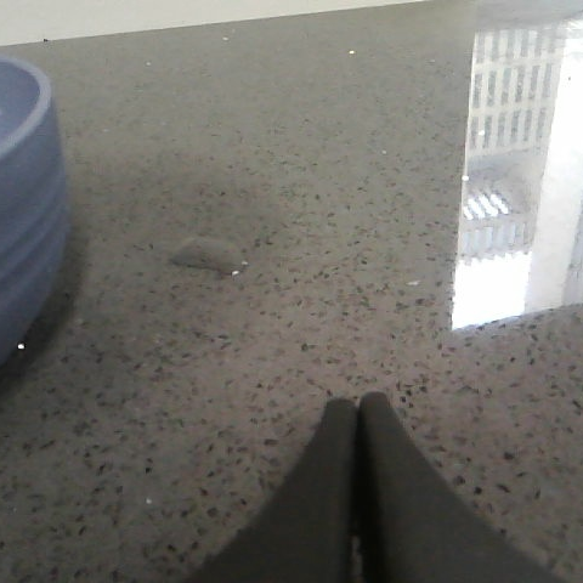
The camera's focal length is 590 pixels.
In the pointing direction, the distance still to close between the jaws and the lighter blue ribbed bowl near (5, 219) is 3.4 cm.
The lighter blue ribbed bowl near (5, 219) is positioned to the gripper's left.
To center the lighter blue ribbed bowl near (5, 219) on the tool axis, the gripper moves 8.1 cm to the left and 3.6 cm up.
